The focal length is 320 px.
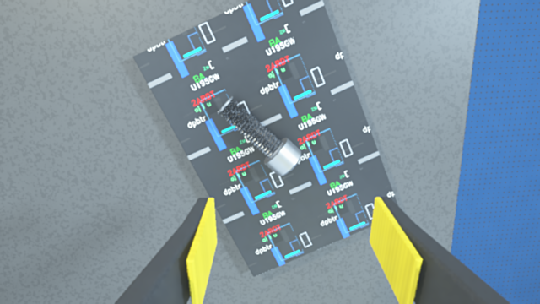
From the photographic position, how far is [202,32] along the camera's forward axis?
22.1 cm

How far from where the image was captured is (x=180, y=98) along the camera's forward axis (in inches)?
9.13

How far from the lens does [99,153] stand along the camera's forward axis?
253mm

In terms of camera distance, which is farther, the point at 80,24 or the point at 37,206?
the point at 37,206

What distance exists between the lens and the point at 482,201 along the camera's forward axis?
101.1cm

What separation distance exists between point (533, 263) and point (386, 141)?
120.4 cm

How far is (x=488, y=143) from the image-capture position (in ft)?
3.156

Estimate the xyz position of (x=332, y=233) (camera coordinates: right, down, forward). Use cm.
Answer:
(5.2, 6.8, 26.8)

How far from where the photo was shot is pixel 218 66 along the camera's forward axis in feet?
0.747

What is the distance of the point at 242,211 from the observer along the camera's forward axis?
25.8 cm

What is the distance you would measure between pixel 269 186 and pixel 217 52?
0.107m

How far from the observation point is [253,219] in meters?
0.260

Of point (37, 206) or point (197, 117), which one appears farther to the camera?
point (37, 206)

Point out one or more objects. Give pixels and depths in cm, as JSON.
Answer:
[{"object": "bolt", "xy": [270, 145], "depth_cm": 22.5}, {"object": "book", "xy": [294, 104], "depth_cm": 23.8}]

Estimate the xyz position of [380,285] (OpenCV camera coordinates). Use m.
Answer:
(0.104, 0.125, 0.301)

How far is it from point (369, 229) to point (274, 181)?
0.333 ft

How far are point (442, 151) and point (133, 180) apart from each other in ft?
0.842
